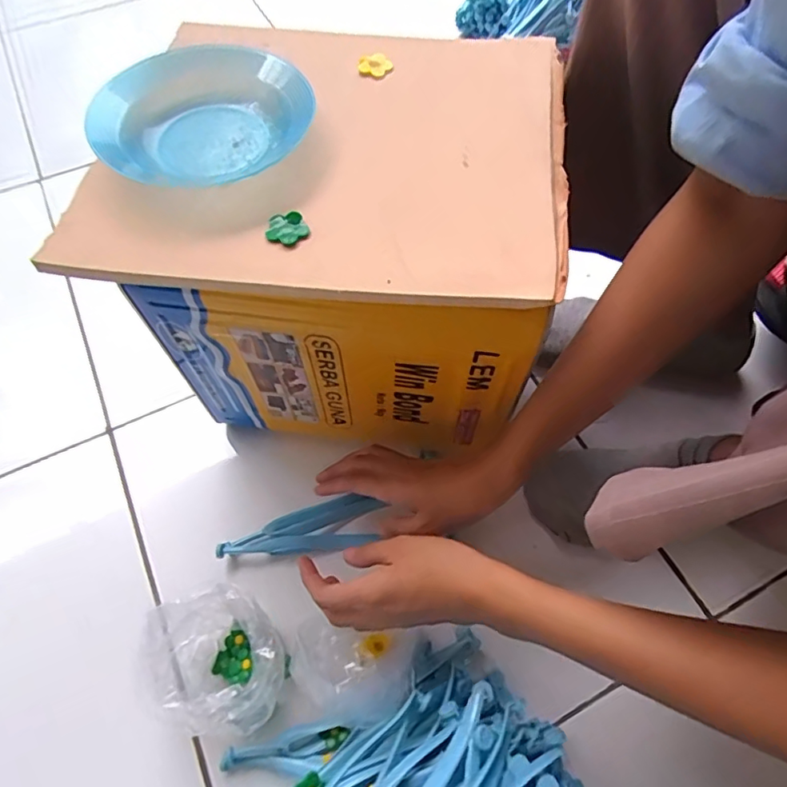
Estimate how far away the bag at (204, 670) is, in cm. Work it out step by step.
Edges: (218, 584), (218, 738)
True size ≈ 11.6 cm
Apparent size = 738 - 584 = 154 px
Focal length ≈ 520 px
Depth = focal length × true size / apparent size = 520 × 11.6 / 154 = 39.2 cm
